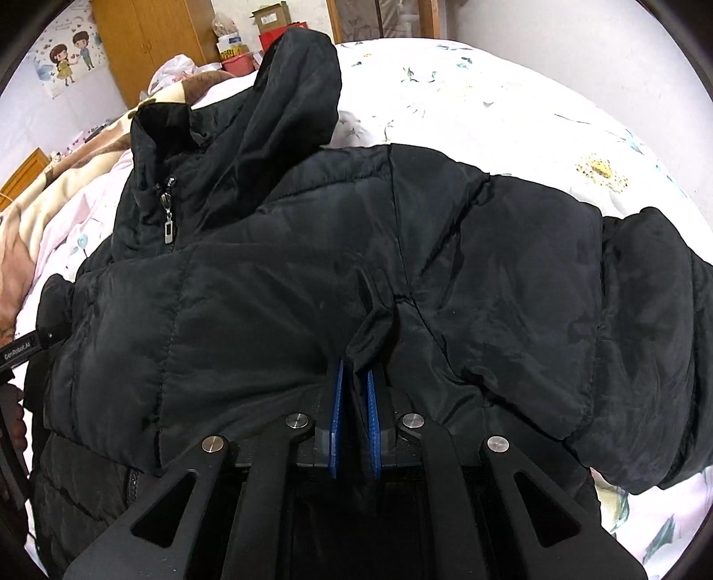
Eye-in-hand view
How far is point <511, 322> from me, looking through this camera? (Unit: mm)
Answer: Estimated at 107 mm.
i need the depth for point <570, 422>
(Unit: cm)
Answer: I'd estimate 7.5 cm.
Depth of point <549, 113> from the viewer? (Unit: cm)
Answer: 19.3 cm from the camera.
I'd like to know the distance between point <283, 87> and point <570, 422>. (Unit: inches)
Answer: About 10.1 in.
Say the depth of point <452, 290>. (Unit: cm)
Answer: Approximately 12.4 cm.
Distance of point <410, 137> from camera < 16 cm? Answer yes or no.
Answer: No
